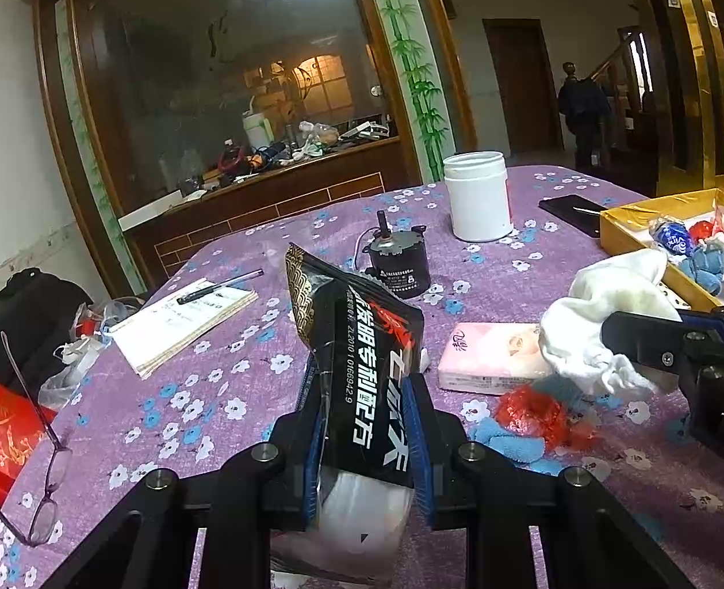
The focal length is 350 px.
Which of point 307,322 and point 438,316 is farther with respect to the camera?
point 438,316

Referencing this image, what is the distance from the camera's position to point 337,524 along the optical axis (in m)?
0.083

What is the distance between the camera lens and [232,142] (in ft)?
4.316

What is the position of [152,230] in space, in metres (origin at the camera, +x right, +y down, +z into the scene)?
(-0.873, -0.266, 1.279)

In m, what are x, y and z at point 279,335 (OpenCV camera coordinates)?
(-0.082, 0.040, 0.345)

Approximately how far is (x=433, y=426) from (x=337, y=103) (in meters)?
1.410

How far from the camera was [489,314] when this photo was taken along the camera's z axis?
0.949 feet

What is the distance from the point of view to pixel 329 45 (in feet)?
3.734

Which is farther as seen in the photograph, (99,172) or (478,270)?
(99,172)

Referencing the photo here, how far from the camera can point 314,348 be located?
0.112 m

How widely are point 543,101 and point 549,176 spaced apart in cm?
475.6

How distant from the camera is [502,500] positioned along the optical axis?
0.060 metres

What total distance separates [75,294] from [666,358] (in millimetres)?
1617

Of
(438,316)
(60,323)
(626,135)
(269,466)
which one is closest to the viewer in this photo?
(269,466)

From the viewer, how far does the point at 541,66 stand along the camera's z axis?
12.441 feet

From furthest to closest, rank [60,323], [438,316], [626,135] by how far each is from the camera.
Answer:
[626,135], [60,323], [438,316]

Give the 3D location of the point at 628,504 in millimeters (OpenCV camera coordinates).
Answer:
(133, 105, 115)

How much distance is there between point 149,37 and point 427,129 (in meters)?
1.316

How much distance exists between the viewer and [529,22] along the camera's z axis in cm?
344.7

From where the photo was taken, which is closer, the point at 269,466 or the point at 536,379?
the point at 269,466

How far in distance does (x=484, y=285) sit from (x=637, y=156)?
124.69 inches

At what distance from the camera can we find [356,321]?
12.0 centimetres

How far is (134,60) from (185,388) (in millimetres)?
1610
